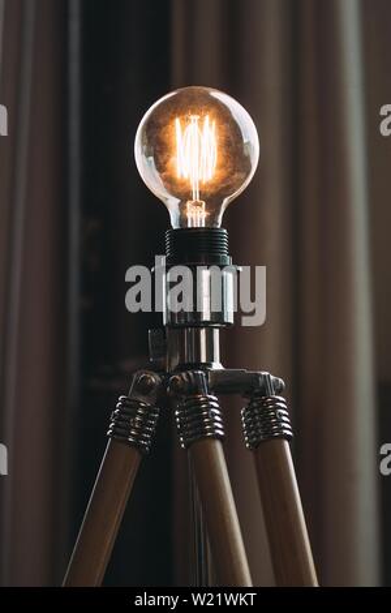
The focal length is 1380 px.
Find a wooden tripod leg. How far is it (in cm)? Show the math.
Pixel: (103, 515)
Edge pixels: (80, 586), (127, 445)
Apparent span = √((127 − 80)² + (586 − 445)²) = 149 px
Actual span ≈ 10.1 cm
Depth = focal length × actual span ÷ apparent span = 1380 × 10.1 ÷ 149 = 93.5 cm
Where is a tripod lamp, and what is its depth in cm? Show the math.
Pixel: (189, 354)
Edge pixels: (193, 88), (220, 584)
Apparent span = √((220 − 193)² + (584 − 88)²) = 497 px
Actual span ≈ 34.8 cm
Depth = focal length × actual span ÷ apparent span = 1380 × 34.8 ÷ 497 = 96.6 cm
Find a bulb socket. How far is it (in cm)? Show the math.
Pixel: (197, 247)
Edge pixels: (166, 245), (227, 248)
Apparent span = √((227 − 166)² + (248 − 245)²) = 61 px
Actual span ≈ 4.3 cm
Depth = focal length × actual span ÷ apparent span = 1380 × 4.3 ÷ 61 = 97.3 cm
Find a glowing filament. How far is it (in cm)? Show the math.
Pixel: (196, 153)
Edge pixels: (196, 115), (198, 211)
Apparent span = √((198 − 196)² + (211 − 115)²) = 96 px
Actual span ≈ 7.1 cm
Depth = focal length × actual span ÷ apparent span = 1380 × 7.1 ÷ 96 = 102.1 cm
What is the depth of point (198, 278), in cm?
97.0
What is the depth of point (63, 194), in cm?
134.2
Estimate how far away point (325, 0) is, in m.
1.281
